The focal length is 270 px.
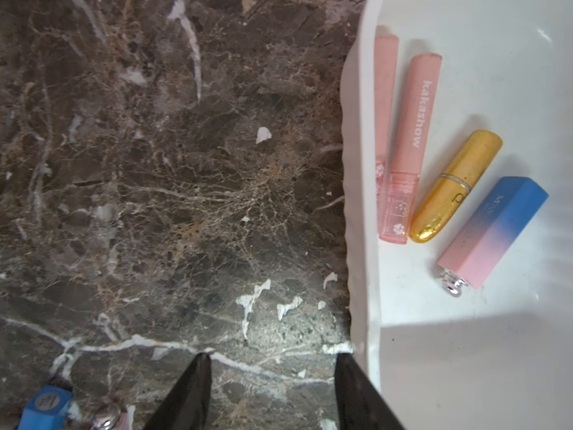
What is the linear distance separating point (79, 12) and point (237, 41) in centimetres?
9.1

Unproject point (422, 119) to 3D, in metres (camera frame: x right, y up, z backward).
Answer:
(0.077, 0.051, -0.158)

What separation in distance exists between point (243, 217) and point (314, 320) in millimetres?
86

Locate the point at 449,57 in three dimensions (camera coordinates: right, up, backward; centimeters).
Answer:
(9.9, 9.0, -16.9)

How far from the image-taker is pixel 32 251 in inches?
6.48

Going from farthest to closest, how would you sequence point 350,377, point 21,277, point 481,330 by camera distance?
point 481,330
point 21,277
point 350,377

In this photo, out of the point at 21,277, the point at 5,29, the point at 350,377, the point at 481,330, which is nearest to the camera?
the point at 350,377

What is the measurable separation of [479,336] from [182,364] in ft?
0.709

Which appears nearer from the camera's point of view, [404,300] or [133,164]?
[133,164]

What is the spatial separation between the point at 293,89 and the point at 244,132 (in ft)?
0.128

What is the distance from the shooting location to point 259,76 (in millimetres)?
163

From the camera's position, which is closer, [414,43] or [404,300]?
[414,43]

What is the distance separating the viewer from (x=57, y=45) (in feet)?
0.488

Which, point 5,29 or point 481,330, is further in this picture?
point 481,330

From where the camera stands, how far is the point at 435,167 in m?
0.180

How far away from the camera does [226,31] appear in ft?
0.517

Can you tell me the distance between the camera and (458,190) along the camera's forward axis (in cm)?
16.5

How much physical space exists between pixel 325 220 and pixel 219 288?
8.4cm

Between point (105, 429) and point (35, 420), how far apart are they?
42 mm

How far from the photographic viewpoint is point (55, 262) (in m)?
0.167

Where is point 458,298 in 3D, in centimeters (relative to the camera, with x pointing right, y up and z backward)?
(12.2, -5.6, -19.8)

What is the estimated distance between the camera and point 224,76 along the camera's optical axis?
161mm

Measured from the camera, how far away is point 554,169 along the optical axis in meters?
0.185
